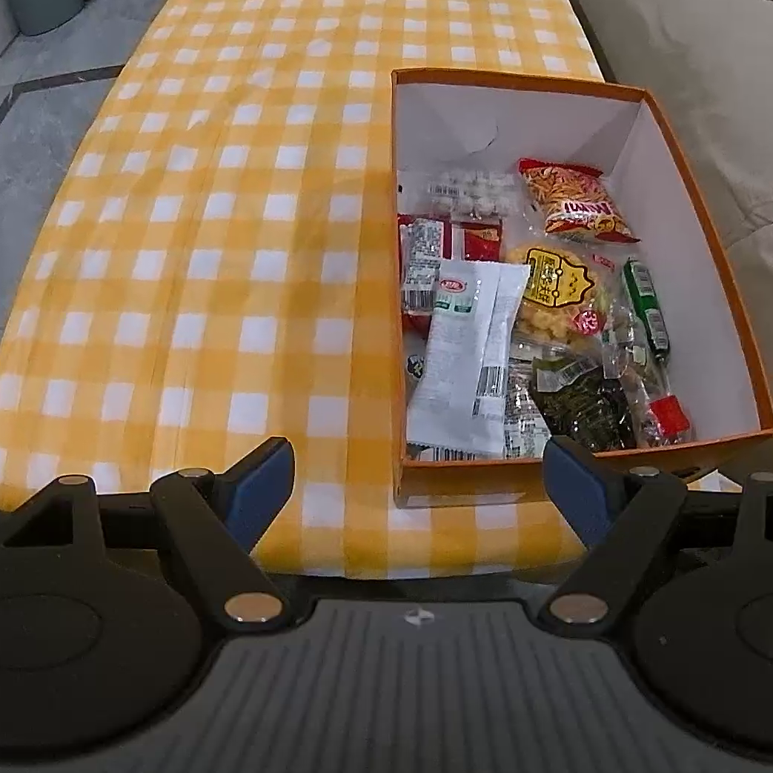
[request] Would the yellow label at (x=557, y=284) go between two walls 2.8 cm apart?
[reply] no
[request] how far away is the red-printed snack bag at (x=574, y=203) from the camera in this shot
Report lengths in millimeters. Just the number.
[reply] 419
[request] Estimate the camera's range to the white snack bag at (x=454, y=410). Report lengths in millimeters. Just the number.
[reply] 324
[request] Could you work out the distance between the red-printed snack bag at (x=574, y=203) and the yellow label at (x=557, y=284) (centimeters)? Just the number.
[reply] 7.4
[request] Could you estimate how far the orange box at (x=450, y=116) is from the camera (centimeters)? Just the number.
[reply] 42.4
